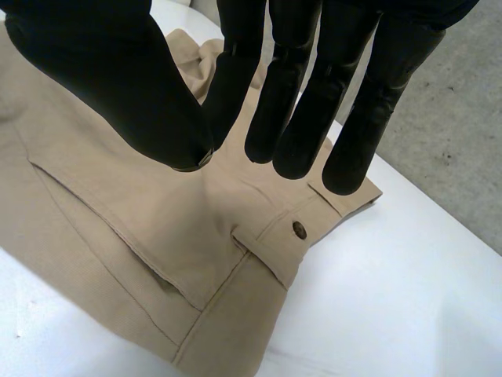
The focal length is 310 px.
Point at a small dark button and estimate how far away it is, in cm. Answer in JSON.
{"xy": [298, 229], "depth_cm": 31.2}
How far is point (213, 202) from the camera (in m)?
0.285
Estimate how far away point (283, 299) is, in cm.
24.4
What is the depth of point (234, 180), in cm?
32.5
